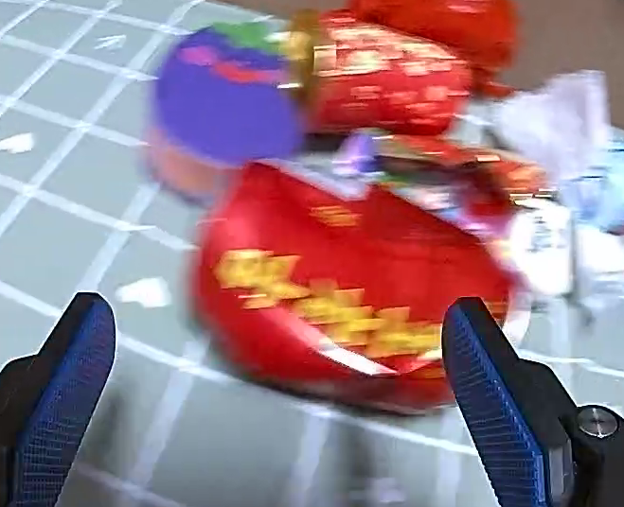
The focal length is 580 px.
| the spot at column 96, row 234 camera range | 221 millimetres |
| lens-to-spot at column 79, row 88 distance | 276 millimetres |
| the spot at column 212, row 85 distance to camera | 243 millimetres |
